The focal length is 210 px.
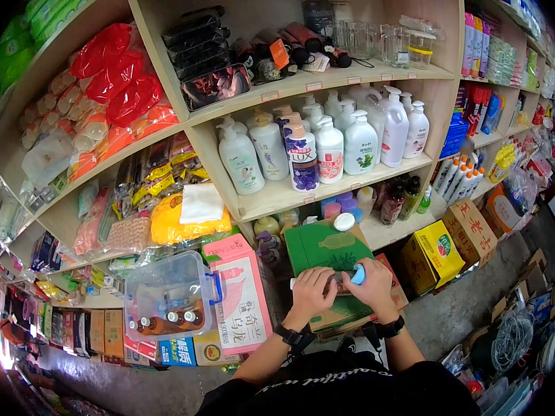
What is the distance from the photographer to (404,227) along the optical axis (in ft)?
3.07

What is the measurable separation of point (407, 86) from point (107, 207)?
4.552ft

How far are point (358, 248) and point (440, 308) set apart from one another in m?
1.43

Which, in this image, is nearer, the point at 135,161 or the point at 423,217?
the point at 135,161

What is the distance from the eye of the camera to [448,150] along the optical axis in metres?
0.66

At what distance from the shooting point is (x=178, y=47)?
0.32 meters

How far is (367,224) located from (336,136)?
565 mm

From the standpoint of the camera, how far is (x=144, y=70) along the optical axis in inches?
12.18

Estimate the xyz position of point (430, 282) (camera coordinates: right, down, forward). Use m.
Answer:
(0.719, 0.358, 0.777)

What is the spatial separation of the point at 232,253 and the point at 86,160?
1.717ft

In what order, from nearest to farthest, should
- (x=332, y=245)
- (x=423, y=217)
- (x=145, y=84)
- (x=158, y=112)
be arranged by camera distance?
(x=145, y=84) → (x=158, y=112) → (x=332, y=245) → (x=423, y=217)

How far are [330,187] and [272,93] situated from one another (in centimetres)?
39.2

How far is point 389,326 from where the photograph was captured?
374 mm

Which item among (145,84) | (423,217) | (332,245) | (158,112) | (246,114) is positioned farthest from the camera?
(423,217)

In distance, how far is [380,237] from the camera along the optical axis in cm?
94.3

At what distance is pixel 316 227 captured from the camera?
61.9cm

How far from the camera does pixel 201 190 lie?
687 mm

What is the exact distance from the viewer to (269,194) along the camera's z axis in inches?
29.14

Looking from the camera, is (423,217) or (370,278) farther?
(423,217)

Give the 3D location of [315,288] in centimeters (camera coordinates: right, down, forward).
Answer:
(8.4, 17.7, 44.1)

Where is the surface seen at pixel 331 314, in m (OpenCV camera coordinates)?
(0.136, 0.267, 0.477)

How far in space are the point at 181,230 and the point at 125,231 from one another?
0.988 feet

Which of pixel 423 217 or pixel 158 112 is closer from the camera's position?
pixel 158 112
